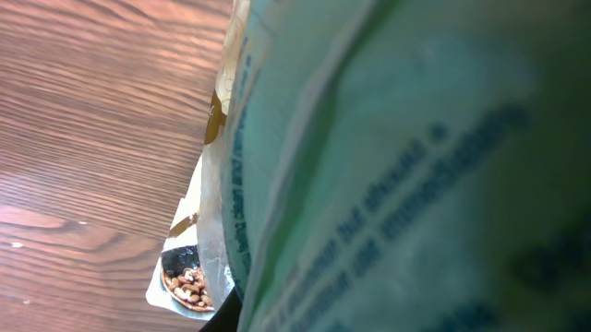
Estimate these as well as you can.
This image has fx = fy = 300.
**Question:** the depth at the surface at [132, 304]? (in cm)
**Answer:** About 23.7 centimetres from the camera.

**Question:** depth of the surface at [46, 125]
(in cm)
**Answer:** The surface at [46, 125] sits about 20.2 centimetres away.

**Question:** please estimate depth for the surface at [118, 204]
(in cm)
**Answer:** 21.4 centimetres from the camera.

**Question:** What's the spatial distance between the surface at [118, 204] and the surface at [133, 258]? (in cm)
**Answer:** Looks like 4.4 centimetres.

